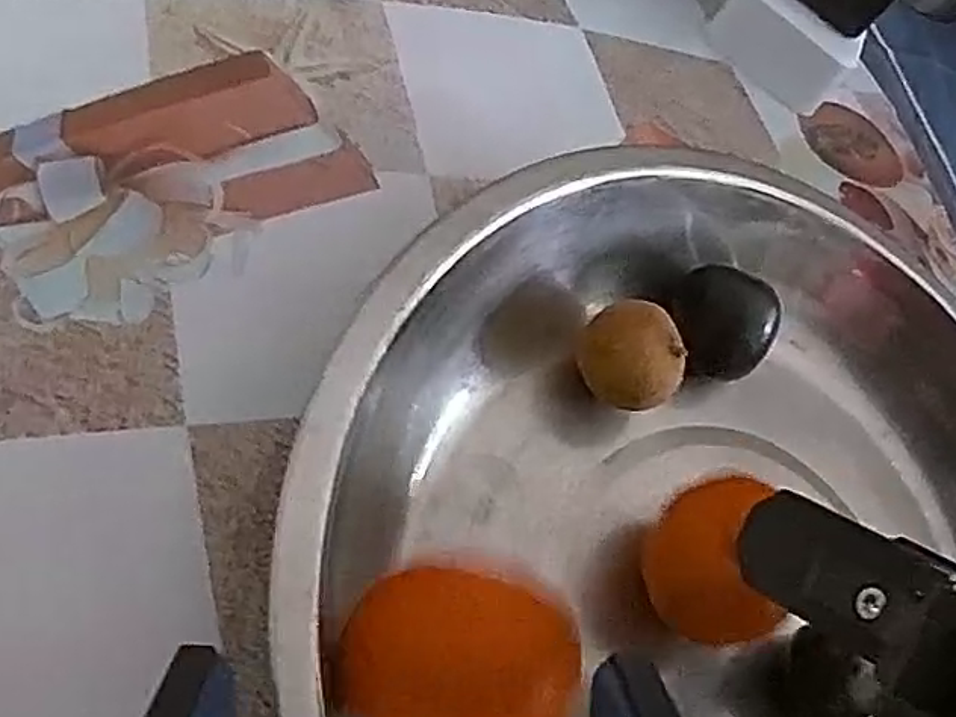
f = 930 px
Which vertical edge of the picture, left or right, is furthest from the small brown fruit near (634,359)?
Answer: left
If the picture were flipped upside down, would the orange near (702,598) be below the small brown fruit near (634,359)?
Answer: no
If the small brown fruit near (634,359) slid sideways at a constant speed, which way, left or right, would get it out of the photo sooner?
Answer: right
